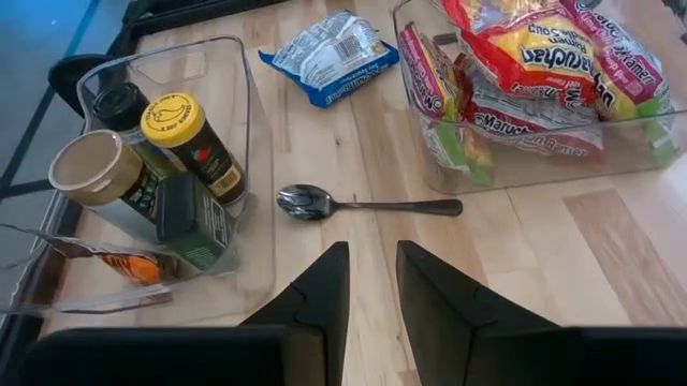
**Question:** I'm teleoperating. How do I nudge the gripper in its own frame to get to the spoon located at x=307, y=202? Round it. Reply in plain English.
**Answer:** The hand-frame displacement from the fingertips to the spoon located at x=307, y=202 is 5 cm left, 6 cm down and 21 cm forward.

